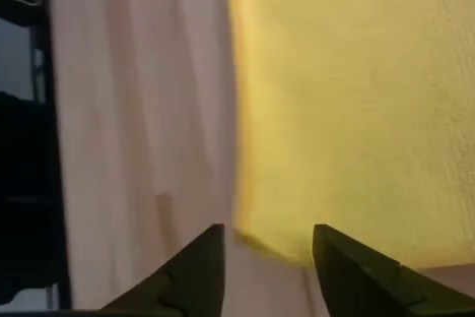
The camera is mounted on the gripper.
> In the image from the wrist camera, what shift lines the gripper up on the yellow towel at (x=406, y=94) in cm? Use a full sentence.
Before approaching the yellow towel, the arm must first move 5.0 cm to the right and 4.3 cm up.
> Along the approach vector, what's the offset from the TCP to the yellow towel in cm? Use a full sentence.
Measured along the approach axis, the fingertips are short of the yellow towel by 3.2 cm.
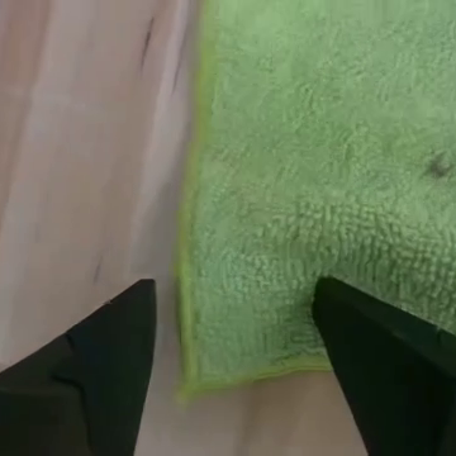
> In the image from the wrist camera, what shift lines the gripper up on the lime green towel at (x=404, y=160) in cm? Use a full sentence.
Before approaching the lime green towel, the arm must first move 3.4 cm to the right and 3.7 cm up.
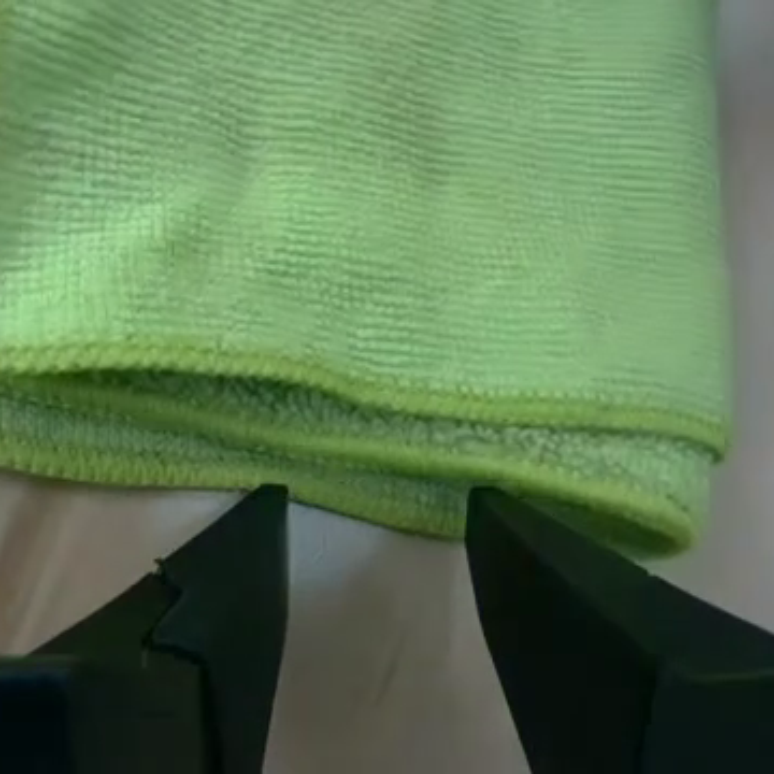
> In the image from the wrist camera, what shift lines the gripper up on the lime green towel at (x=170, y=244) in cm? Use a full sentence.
Before approaching the lime green towel, the arm must first move 3.0 cm to the left and 4.2 cm up.
